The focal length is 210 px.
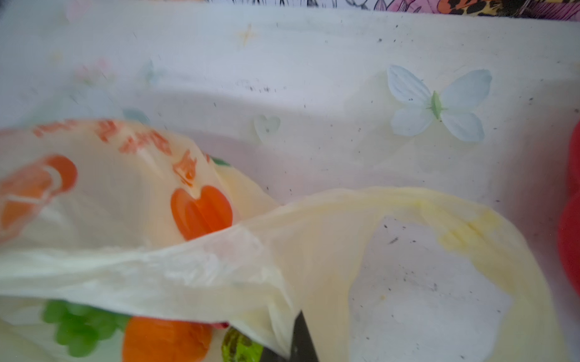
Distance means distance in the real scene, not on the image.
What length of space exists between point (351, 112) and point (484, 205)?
154 millimetres

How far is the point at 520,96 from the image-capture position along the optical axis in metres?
0.22

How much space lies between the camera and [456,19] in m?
0.26

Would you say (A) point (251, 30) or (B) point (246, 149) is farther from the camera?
(A) point (251, 30)

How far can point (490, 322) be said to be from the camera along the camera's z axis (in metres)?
0.17

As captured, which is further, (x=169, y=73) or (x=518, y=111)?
(x=169, y=73)

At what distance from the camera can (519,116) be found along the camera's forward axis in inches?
8.56

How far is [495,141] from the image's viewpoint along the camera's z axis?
8.42 inches

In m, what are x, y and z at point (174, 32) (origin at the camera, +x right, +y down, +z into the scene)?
(-0.174, -0.208, 0.327)

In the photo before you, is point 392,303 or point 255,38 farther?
point 255,38

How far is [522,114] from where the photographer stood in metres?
0.22

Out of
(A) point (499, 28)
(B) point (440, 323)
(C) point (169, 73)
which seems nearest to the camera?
(B) point (440, 323)

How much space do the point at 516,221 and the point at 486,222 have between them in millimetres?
25

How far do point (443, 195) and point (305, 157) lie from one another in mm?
142

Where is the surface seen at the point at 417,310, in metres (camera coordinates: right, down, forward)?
(0.114, 0.109, 0.183)

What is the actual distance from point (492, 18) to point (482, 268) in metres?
0.26

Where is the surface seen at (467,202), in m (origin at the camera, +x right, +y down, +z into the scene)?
(0.169, 0.020, 0.201)

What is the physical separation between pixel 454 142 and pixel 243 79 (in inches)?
9.97

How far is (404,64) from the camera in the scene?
25.3 cm

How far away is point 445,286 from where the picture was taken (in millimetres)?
185

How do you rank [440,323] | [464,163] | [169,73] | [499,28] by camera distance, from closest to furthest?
[440,323]
[464,163]
[499,28]
[169,73]

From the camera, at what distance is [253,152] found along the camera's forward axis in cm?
25.1

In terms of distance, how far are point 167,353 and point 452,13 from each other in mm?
437
